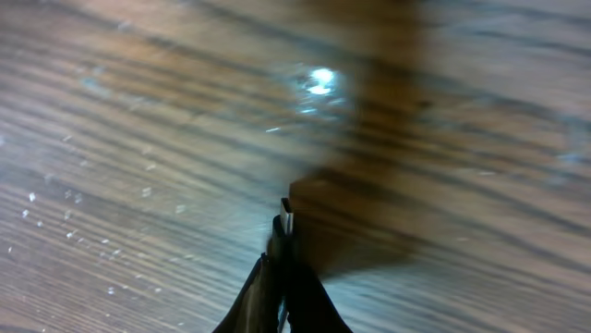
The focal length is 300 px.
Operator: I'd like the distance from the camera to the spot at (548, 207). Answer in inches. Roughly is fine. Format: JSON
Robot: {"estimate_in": 3}
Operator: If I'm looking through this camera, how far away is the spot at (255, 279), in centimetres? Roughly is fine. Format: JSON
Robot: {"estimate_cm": 8}
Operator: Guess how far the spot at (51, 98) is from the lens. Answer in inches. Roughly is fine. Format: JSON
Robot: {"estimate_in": 4}
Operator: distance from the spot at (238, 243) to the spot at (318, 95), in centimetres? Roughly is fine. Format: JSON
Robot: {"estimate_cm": 6}
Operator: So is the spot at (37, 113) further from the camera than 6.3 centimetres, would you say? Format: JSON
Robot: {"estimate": true}
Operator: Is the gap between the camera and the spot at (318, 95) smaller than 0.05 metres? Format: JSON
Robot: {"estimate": false}
